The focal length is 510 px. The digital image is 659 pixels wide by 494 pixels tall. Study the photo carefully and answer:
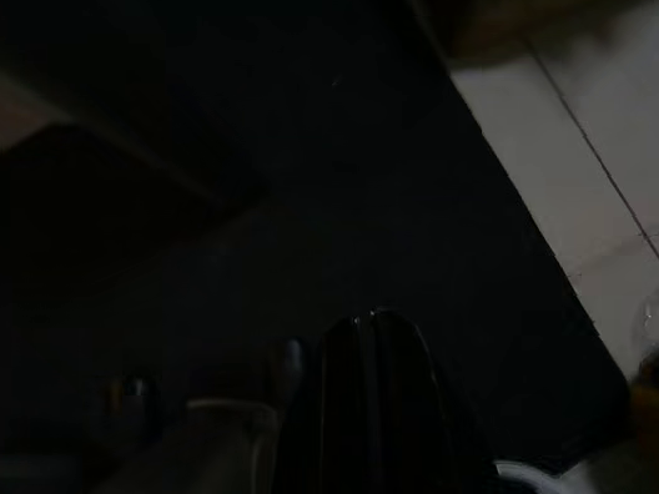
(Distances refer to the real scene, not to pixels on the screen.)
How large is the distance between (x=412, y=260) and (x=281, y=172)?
0.195 m

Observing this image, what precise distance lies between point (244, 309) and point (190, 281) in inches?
2.97

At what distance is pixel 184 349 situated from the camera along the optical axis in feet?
2.014

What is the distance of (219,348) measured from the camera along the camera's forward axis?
61.4 cm

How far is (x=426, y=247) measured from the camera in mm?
629

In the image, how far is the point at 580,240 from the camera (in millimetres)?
640

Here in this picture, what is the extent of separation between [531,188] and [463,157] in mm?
95

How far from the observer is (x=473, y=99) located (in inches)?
25.39

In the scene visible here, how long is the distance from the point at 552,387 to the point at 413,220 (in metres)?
0.262

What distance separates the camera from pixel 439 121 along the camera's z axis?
63.9cm

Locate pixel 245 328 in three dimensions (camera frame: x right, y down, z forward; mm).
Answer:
(-103, 99, 616)

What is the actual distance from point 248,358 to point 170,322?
10.6cm

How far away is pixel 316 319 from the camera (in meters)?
0.617

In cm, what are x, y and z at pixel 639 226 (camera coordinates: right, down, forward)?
(39.3, -2.6, 64.3)

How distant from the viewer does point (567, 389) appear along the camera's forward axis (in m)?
0.620

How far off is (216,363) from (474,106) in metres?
0.456

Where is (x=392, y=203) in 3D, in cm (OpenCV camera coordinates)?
(7.8, -5.4, 63.0)

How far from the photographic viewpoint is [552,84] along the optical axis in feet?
2.146
